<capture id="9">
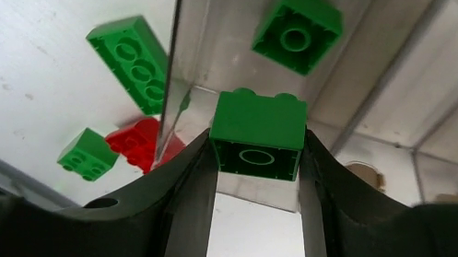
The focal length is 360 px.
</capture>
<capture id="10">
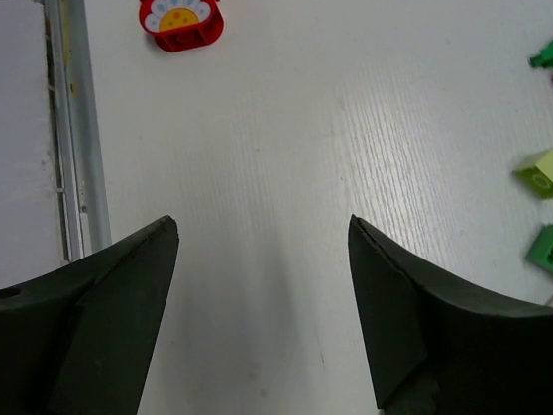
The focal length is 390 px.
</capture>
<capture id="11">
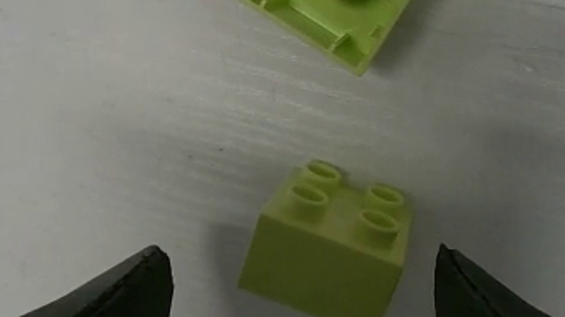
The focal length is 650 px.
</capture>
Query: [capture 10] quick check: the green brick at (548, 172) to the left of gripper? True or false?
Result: False.
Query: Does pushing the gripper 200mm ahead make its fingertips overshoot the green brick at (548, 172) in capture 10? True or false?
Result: True.
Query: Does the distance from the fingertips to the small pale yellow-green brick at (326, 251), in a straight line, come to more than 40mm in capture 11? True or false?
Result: False.
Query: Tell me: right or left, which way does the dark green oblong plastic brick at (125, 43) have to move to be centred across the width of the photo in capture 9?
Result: Right.
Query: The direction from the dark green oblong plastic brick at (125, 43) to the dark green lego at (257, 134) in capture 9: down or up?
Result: Down.
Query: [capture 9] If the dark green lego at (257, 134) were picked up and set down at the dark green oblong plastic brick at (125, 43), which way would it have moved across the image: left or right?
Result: Left.
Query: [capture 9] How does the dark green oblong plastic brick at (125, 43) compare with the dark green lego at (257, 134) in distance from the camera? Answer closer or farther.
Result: Farther.
